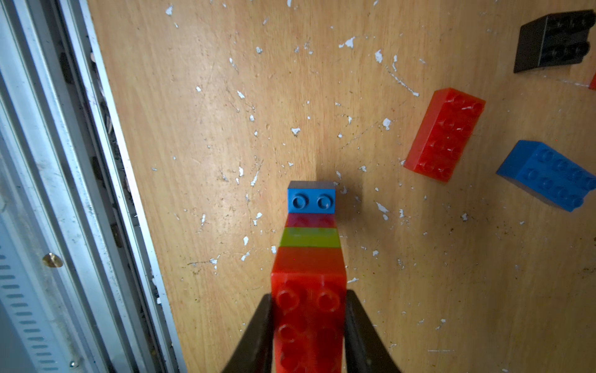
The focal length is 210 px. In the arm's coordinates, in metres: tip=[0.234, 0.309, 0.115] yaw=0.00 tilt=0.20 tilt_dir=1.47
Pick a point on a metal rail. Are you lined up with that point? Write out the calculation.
Metal rail: pixel (81, 193)
Where the gripper would land: (303, 304)
Offset right in the image ≈ -0.209 m
Offset up in the image ≈ 0.013 m
Image right, in the arm's axes = (cos(yaw), sin(yaw)) = (cos(0.00), sin(0.00)) = (1.000, 0.000)
Image up, in the arm's axes = (-sin(yaw), cos(yaw)) = (0.000, 1.000)
Move = offset right · image right + offset up · image up = -0.209 · (1.000, 0.000) + 0.013 · (0.000, 1.000) = (-0.209, 0.013) m
Target = tip + move = (0.234, 0.309) + (-0.209, 0.013) = (0.025, 0.322) m
Distance to move = √((-0.209)² + 0.013²) = 0.209 m
Lined up (within 0.02 m)? 0.209 ≥ 0.02, so no
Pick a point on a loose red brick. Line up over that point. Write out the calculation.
Loose red brick: pixel (446, 133)
Where the gripper would land: (303, 304)
Offset right in the image ≈ 0.114 m
Offset up in the image ≈ 0.069 m
Image right, in the arm's axes = (cos(yaw), sin(yaw)) = (cos(0.00), sin(0.00)) = (1.000, 0.000)
Image up, in the arm's axes = (-sin(yaw), cos(yaw)) = (0.000, 1.000)
Move = offset right · image right + offset up · image up = 0.114 · (1.000, 0.000) + 0.069 · (0.000, 1.000) = (0.114, 0.069) m
Target = tip + move = (0.234, 0.309) + (0.114, 0.069) = (0.348, 0.378) m
Distance to move = √(0.114² + 0.069²) = 0.133 m
Lined up before the move (within 0.02 m)? 0.133 ≥ 0.02, so no
